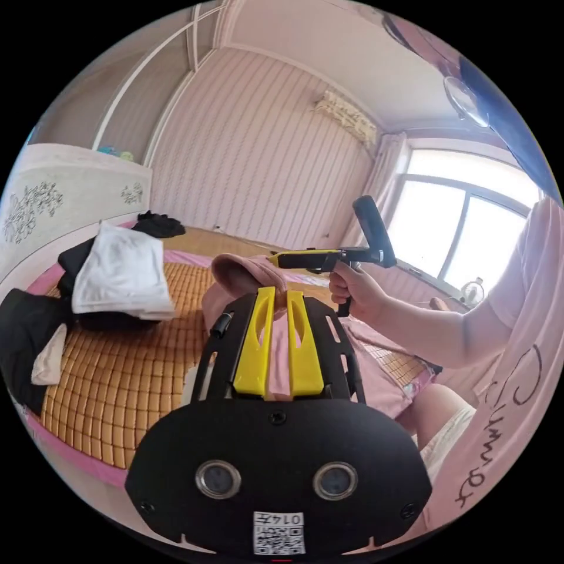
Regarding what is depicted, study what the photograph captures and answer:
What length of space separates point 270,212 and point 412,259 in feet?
6.022

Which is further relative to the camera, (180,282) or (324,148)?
(324,148)

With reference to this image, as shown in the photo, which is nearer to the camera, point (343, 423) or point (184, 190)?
point (343, 423)

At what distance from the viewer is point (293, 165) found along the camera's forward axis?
5.046 feet

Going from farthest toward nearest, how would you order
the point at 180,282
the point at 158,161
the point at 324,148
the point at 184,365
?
1. the point at 324,148
2. the point at 158,161
3. the point at 180,282
4. the point at 184,365

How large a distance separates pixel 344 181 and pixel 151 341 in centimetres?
235.1

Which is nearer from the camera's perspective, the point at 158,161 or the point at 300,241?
the point at 158,161

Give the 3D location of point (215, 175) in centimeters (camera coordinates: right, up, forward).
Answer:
(-69.8, 113.7, 137.0)

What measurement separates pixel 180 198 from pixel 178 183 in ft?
0.512

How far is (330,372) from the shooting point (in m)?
0.066

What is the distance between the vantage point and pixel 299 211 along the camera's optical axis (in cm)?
182.3

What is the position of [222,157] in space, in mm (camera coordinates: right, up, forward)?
(-629, 1313, 1293)

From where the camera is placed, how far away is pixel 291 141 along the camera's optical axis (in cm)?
138.6

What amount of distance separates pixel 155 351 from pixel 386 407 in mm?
675

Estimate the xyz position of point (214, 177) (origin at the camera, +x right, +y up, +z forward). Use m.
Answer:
(-0.711, 1.121, 1.375)

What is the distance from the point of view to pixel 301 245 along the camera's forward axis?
6.756 ft

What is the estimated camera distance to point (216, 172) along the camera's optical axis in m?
1.354

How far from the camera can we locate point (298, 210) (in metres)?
1.818

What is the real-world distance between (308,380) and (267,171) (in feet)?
6.350

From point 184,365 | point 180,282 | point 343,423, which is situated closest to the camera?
point 343,423

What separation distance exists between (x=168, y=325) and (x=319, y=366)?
46.8cm

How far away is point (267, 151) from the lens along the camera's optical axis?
1388 mm

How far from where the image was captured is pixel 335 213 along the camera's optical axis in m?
1.956
